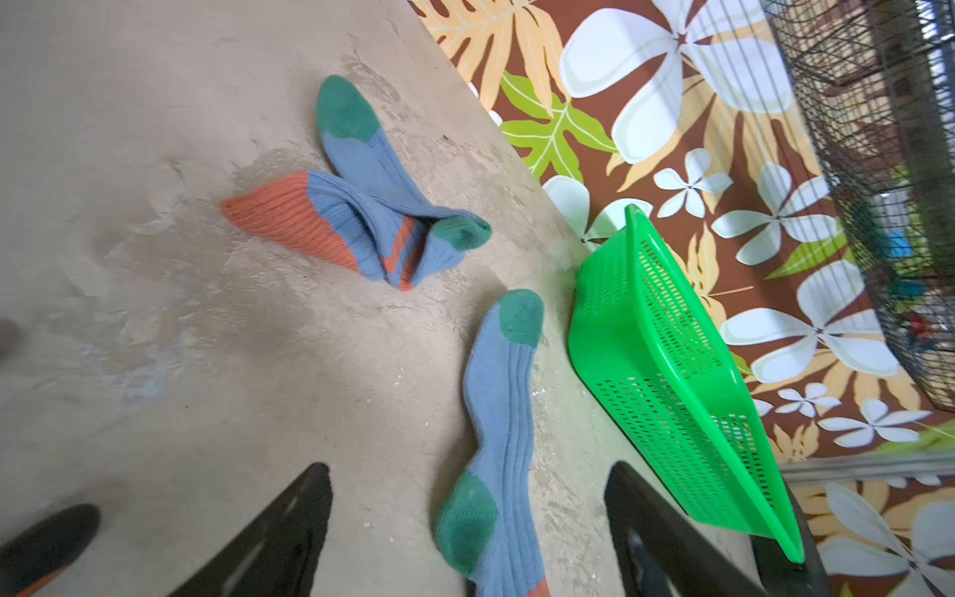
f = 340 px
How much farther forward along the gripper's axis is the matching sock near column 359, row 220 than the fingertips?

12.3 centimeters

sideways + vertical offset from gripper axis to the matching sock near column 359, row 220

left 6.4 centimeters, then up 3.7 centimeters

